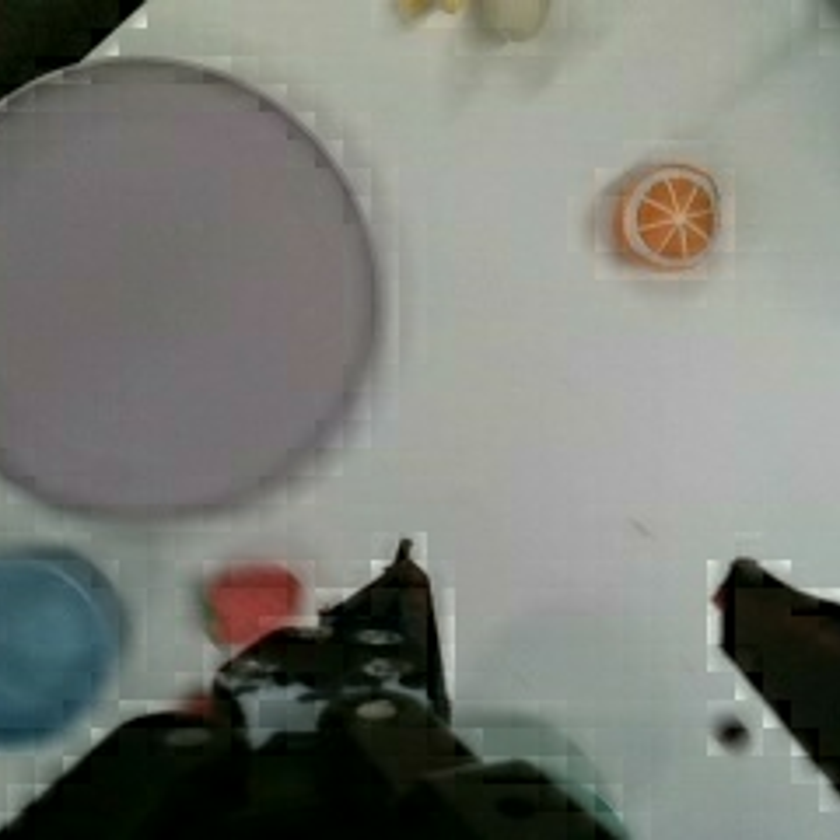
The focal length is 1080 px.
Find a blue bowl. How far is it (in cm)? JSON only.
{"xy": [15, 642], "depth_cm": 57.8}
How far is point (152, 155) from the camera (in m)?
0.577
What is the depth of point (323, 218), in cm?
58.7
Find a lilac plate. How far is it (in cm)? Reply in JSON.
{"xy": [145, 281], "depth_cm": 57.7}
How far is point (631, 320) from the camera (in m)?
0.595
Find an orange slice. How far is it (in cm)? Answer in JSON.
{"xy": [670, 215], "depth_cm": 59.4}
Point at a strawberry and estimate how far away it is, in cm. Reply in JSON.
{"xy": [250, 596], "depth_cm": 58.3}
